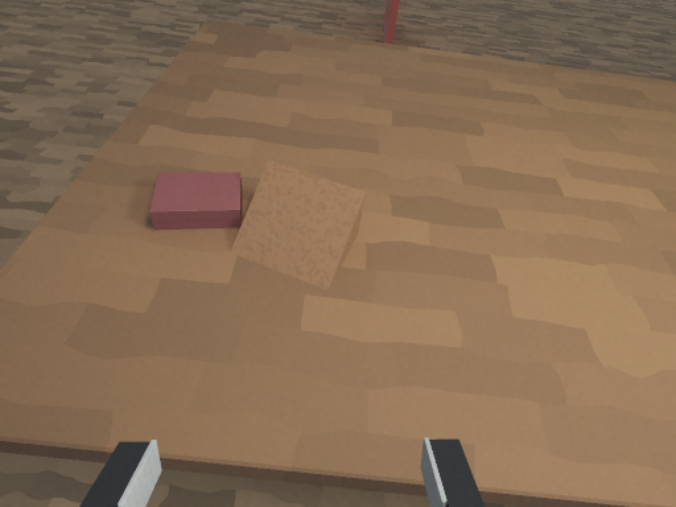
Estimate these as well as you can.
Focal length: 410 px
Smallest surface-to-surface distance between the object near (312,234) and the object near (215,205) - 0.007 metres
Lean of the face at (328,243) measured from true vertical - 54°
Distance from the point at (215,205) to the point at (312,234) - 0.091 metres
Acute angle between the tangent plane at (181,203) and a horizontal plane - 2°
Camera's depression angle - 47°
